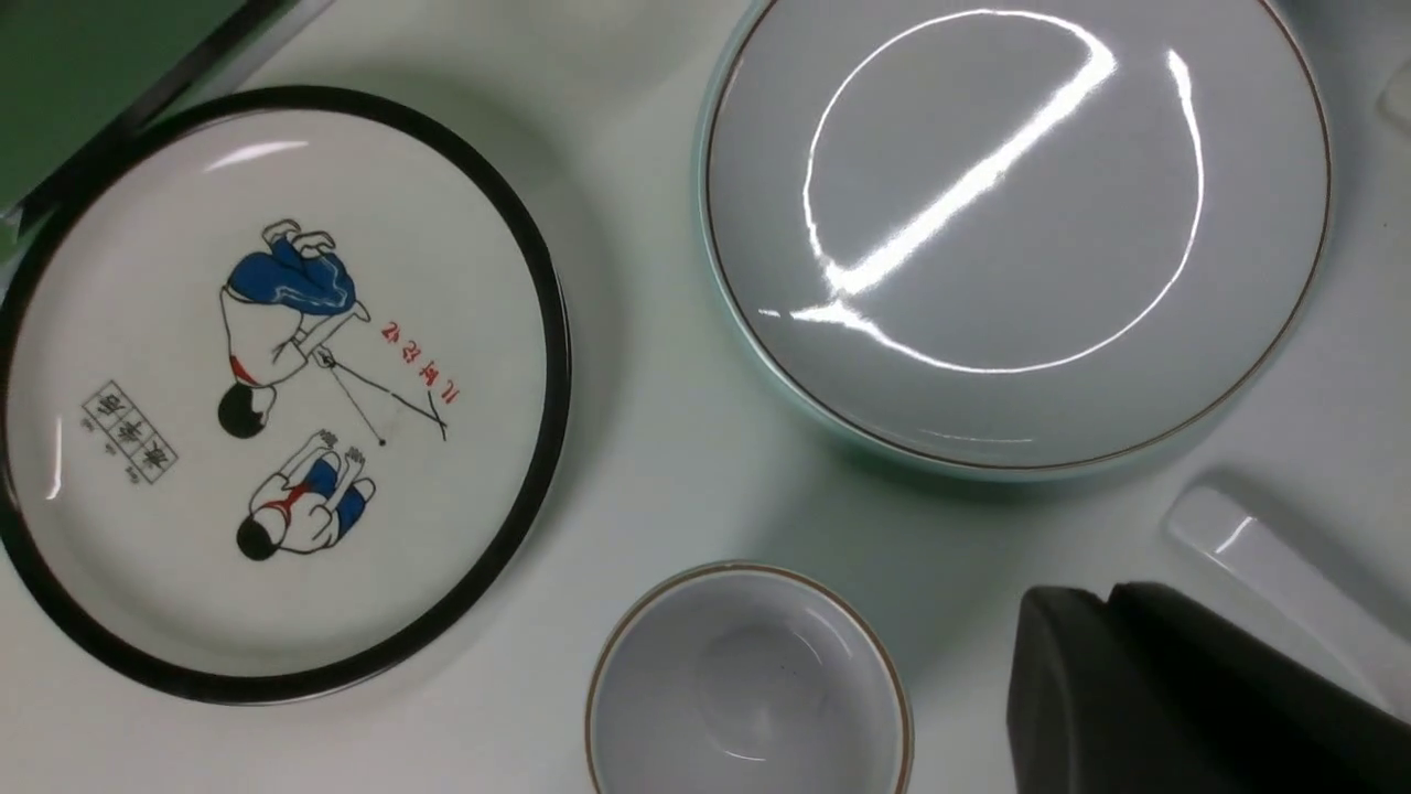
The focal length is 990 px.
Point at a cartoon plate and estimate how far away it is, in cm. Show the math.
Position in the image: (287, 326)
Edge pixels: (284, 87), (284, 699)
Size in pixels = 699 - 87 = 612 px
Physical size ≈ 18.5 cm
Depth = focal length × physical size / size in pixels = 990 × 18.5 / 612 = 29.9 cm
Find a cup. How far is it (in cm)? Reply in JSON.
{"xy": [746, 698], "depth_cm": 29.2}
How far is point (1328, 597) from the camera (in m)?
0.279
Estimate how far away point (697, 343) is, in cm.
31.1
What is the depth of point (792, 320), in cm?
29.4
